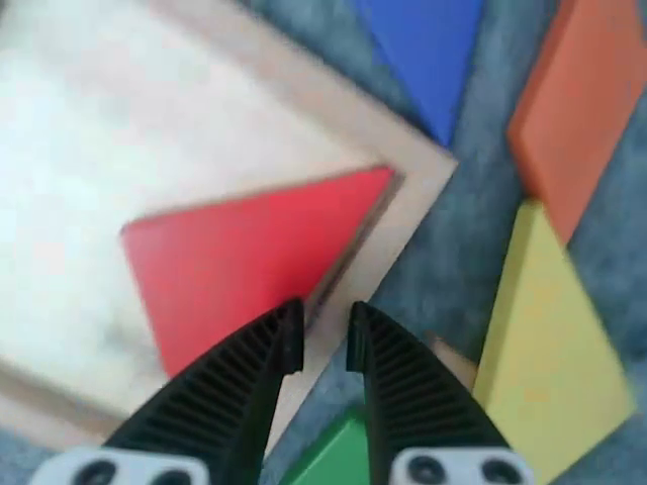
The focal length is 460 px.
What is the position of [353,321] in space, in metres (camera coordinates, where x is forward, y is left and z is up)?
(0.115, -0.009, -0.021)

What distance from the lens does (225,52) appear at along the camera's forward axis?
0.107 meters

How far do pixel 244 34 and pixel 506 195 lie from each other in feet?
0.255

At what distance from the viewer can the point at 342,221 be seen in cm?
12.0

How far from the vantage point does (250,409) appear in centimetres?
8.9

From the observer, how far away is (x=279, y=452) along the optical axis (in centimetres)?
14.1

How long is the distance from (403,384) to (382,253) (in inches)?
1.44

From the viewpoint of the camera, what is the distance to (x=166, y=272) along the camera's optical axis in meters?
0.122

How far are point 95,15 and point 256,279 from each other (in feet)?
0.245

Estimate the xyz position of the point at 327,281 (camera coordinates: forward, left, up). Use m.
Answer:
(0.124, -0.002, -0.012)

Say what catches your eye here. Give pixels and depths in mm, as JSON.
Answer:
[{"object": "tabletop", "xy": [475, 203], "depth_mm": 123}, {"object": "tray", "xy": [334, 102], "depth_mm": 109}]

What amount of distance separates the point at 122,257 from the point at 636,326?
0.478ft

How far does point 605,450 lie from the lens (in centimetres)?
14.2

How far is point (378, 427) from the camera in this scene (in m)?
0.083

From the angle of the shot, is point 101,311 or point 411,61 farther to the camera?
point 101,311

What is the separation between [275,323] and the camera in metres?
0.112
